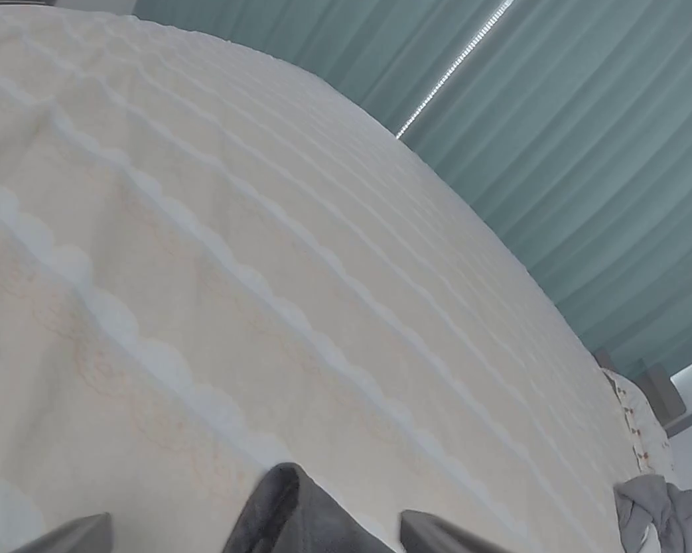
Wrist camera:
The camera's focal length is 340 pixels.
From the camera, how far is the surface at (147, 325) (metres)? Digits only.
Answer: 0.120
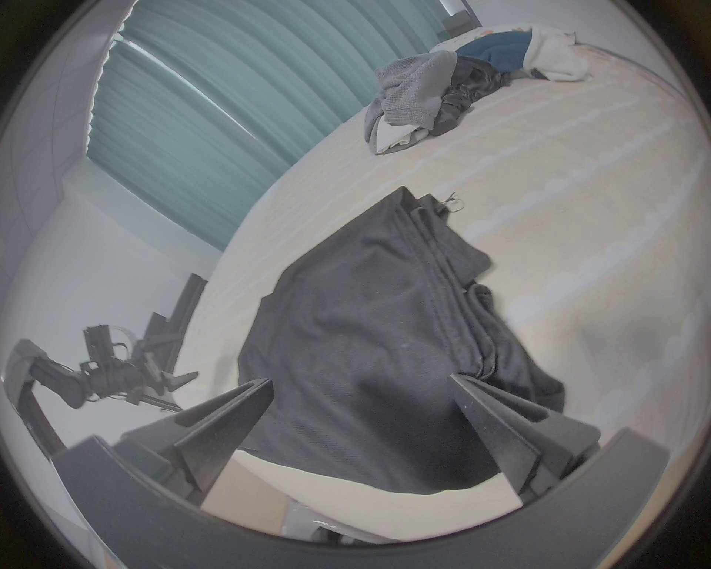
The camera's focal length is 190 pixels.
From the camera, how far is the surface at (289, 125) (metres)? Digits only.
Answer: 1.172
